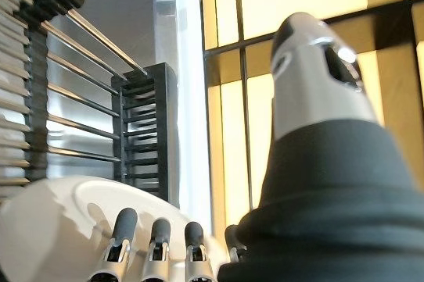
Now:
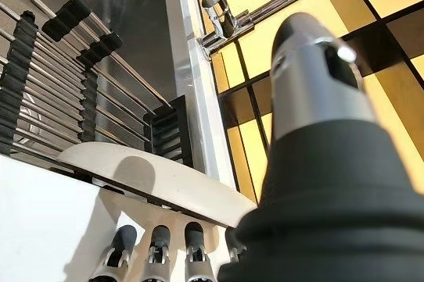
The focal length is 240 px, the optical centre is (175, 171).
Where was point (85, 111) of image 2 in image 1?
[33, 84]
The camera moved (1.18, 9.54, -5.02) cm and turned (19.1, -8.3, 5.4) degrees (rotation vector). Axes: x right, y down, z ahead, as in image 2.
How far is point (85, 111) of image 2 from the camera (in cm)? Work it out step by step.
In image 1: (33, 84)
Lens distortion: small
Without the rotation = (33, 84) rotated by (-19.1, 8.3, -5.4) degrees = (79, 181)
Shift in y = 181 - 111 = 70 px
Pixels from centre = 181 - 171 = 10 px
Depth = (focal length * move down - pixels from centre * move ahead) / shift = (240 * 9.54 - 10 * (-5.02)) / 70 = (2289.6 - (-50.2)) / 70 = 2339.8 / 70 = 33.4 cm
